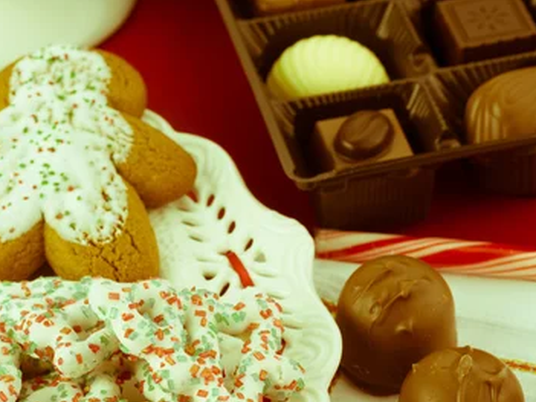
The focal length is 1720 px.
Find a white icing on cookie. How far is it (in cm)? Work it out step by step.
Pixel: (58, 150)
Opposite edges: (58, 234), (63, 48)
Span in pixels = sqrt((63 - 58)^2 + (234 - 48)^2) = 186 px
Physical span: about 4.8 cm
Distance = focal length * physical span / span in pixels = 1720 * 4.8 / 186 = 44.4 cm
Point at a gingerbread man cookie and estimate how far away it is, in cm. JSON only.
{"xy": [55, 176], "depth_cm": 43.5}
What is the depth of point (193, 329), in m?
0.400
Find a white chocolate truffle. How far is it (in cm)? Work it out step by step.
Pixel: (324, 68)
Opposite edges: (269, 75), (381, 63)
Span in pixels = sqrt((381 - 269)^2 + (75 - 63)^2) = 113 px
Physical span: about 3.3 cm
Distance = focal length * physical span / span in pixels = 1720 * 3.3 / 113 = 50.2 cm
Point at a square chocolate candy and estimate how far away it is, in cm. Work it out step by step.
Pixel: (358, 139)
Opposite edges: (310, 147), (403, 133)
Span in pixels = sqrt((403 - 310)^2 + (147 - 133)^2) = 94 px
Physical span: about 2.6 cm
Distance = focal length * physical span / span in pixels = 1720 * 2.6 / 94 = 47.6 cm
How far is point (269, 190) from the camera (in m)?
0.510
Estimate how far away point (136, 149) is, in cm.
44.9
